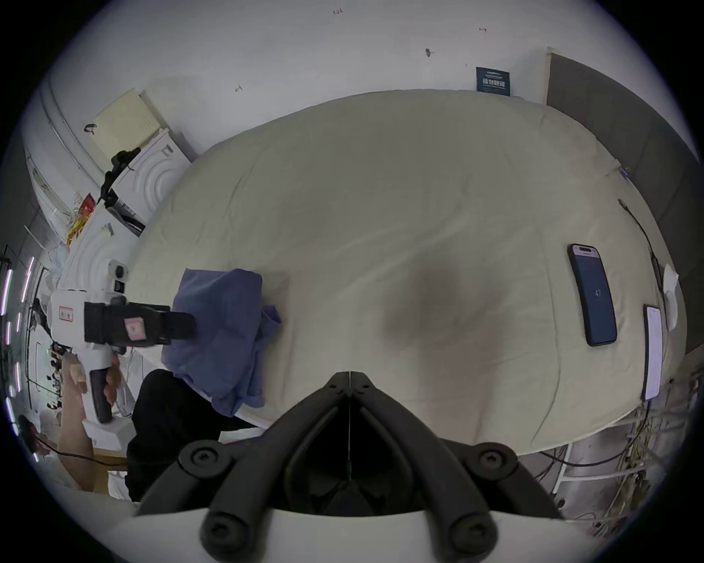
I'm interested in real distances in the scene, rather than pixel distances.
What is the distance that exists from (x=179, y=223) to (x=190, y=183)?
1.199 feet

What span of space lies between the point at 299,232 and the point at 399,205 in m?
0.164

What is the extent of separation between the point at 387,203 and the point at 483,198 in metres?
0.153

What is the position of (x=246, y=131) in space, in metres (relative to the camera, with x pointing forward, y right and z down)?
(0.887, -0.599, -0.859)

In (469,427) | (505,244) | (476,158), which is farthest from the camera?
(476,158)

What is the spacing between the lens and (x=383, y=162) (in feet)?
1.174

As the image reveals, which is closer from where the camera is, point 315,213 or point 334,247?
point 334,247

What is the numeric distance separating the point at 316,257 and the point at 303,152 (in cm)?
35.5

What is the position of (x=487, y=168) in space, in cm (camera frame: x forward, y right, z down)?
(28.7, 24.3, -20.3)

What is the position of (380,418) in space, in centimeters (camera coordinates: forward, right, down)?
(6.2, 1.0, 4.7)

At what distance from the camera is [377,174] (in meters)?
0.344

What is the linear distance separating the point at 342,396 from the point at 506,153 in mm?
494

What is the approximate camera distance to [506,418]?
14.5 cm

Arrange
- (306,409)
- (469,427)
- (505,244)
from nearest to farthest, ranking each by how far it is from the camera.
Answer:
1. (306,409)
2. (469,427)
3. (505,244)

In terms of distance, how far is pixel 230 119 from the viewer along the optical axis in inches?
34.25

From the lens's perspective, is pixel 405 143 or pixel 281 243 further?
pixel 405 143

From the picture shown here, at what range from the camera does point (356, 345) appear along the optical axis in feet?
0.737

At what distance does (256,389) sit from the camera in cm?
21.6

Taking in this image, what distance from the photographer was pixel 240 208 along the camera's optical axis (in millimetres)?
416

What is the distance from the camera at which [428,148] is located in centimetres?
34.8

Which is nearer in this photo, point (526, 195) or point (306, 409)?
point (306, 409)

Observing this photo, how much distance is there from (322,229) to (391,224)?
0.106 meters

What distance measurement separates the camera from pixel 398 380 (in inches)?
7.76
